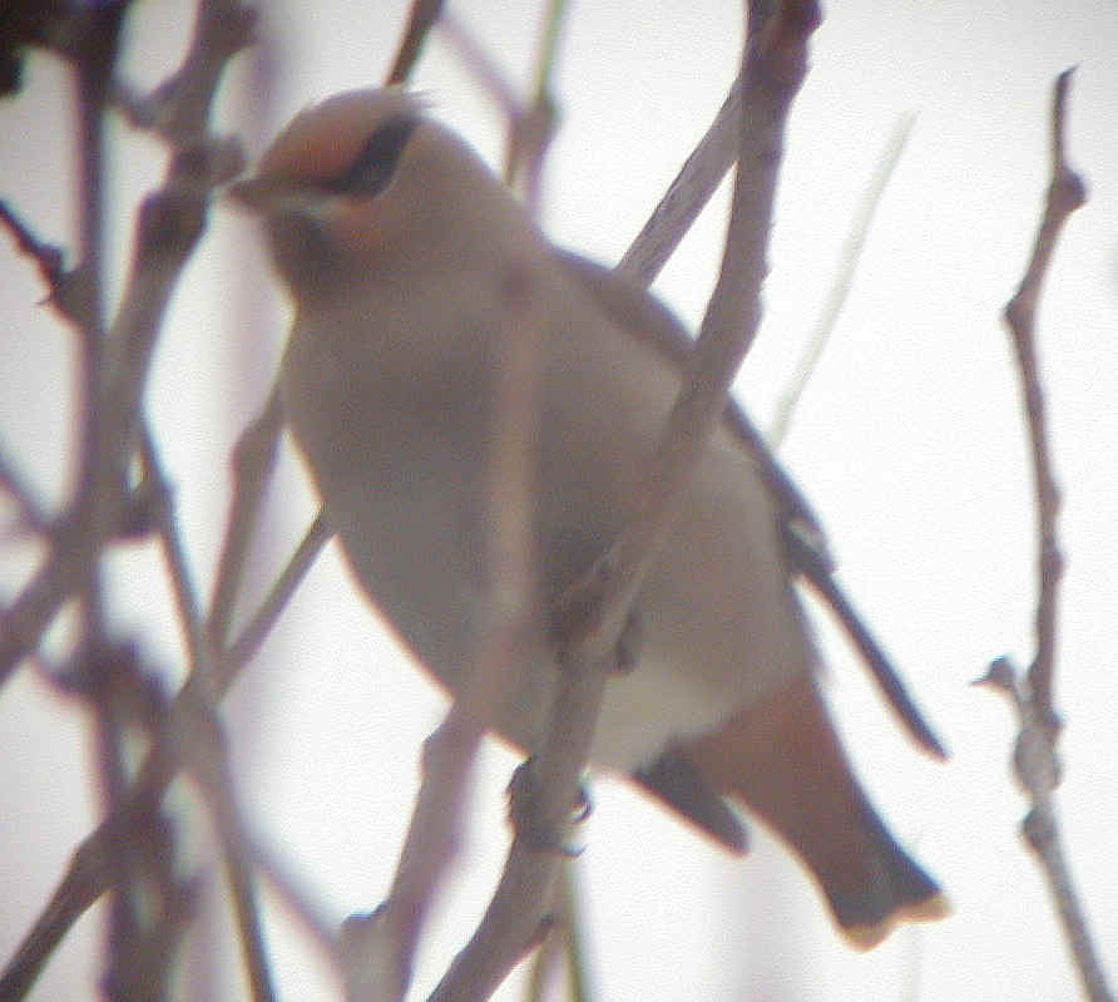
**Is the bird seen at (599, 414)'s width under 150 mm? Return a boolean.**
True

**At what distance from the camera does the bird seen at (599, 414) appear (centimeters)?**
It's roughly 40.3 cm from the lens.

